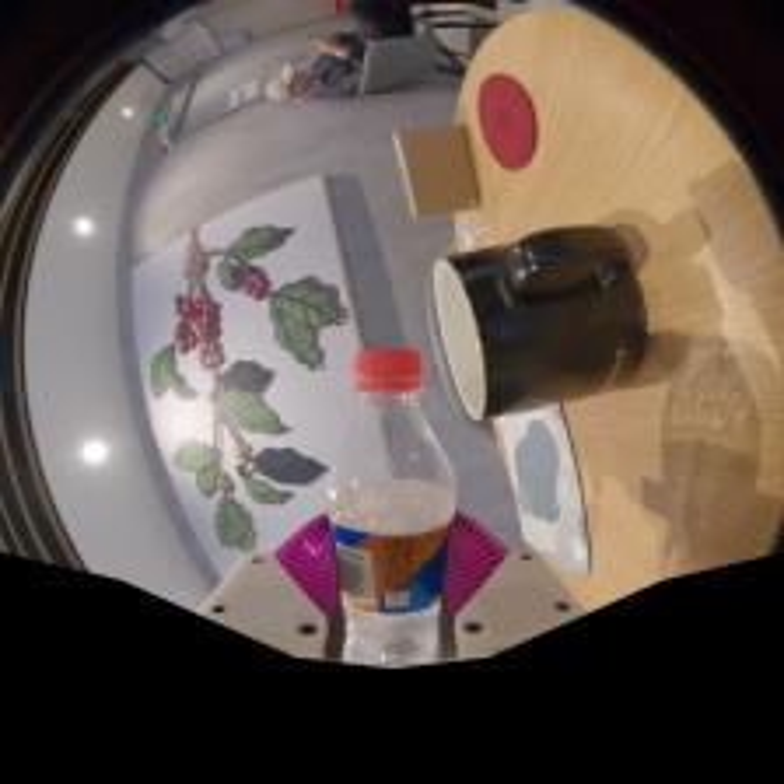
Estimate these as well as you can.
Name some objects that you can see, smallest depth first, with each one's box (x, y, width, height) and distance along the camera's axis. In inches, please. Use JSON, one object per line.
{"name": "black mug", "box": [430, 228, 218, 192], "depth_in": 4.6}
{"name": "brown cardboard box", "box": [392, 126, 88, 91], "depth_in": 9.8}
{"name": "coffee plant wall picture", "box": [133, 178, 227, 400], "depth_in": 46.7}

